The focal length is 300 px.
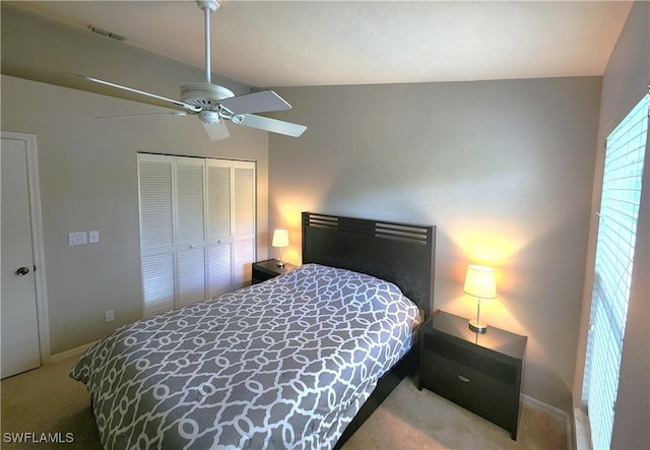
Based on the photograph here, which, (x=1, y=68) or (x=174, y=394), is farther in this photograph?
(x=1, y=68)

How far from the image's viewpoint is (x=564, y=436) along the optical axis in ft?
6.98

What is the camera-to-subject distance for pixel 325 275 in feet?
10.1

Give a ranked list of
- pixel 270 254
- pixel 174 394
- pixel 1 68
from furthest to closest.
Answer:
pixel 270 254
pixel 1 68
pixel 174 394

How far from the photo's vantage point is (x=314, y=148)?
12.0ft

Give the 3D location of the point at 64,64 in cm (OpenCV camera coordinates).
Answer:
(-231, -143, 269)

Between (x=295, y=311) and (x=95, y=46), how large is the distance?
3043 mm

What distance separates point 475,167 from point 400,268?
3.71 feet

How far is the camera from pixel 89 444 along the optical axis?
1960 mm

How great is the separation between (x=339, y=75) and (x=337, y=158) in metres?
0.88

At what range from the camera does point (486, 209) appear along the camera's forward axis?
2.52 metres

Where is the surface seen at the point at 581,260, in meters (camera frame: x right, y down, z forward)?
(1.83, 0.25, 2.17)

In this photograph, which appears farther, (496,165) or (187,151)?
(187,151)

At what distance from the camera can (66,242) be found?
2.73 meters

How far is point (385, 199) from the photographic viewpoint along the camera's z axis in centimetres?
311

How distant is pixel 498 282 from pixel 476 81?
1665mm

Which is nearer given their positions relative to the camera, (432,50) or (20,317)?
(432,50)

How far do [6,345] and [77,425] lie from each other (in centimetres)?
109

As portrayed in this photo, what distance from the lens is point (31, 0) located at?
79.9 inches

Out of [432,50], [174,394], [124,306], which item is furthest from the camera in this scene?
[124,306]

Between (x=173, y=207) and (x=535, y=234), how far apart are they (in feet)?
11.5

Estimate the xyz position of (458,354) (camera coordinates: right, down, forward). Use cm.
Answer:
(104, 100, 236)

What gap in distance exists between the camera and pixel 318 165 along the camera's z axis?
364cm
